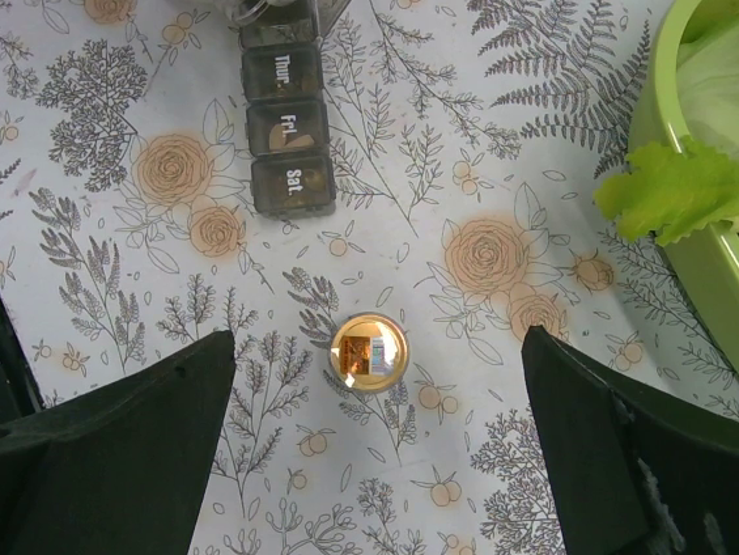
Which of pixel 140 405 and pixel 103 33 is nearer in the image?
pixel 140 405

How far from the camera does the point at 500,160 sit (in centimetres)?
27.2

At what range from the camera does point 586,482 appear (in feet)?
0.337

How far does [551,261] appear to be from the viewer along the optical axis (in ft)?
0.867

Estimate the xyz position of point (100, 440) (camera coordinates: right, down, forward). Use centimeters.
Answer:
(-4.2, 2.5, 8.1)

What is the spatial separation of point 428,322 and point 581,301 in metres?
0.080

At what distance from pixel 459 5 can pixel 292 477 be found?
266mm

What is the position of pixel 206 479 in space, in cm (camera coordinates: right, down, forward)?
(-4.0, 5.0, 12.7)

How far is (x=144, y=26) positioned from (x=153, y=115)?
53mm

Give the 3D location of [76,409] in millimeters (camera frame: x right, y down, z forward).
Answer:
(-51, 23, 91)

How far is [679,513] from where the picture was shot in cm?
7.0

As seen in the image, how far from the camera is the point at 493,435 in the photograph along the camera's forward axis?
0.254 meters

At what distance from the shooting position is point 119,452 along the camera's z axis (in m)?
0.086

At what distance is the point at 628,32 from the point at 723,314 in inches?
6.49

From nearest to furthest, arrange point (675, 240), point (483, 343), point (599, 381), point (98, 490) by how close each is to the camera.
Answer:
point (98, 490) < point (599, 381) < point (675, 240) < point (483, 343)

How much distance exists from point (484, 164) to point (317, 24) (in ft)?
0.374

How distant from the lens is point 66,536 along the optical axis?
72 millimetres

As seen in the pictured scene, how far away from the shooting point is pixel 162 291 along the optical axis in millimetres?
266

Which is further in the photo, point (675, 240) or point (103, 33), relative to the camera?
point (103, 33)

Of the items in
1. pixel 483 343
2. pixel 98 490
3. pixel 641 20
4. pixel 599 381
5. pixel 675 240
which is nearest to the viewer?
pixel 98 490

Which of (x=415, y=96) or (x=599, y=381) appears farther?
(x=415, y=96)

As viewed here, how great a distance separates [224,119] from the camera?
278 mm
